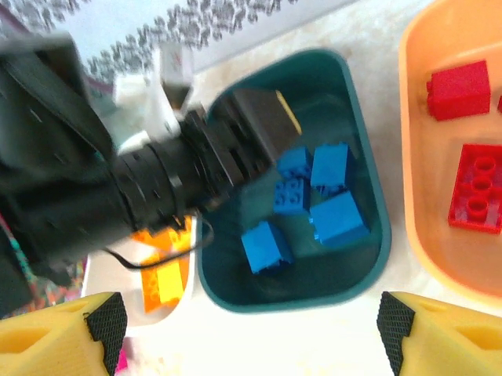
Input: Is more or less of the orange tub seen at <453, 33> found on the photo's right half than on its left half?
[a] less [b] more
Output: b
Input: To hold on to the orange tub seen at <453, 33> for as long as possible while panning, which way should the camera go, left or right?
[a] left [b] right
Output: b
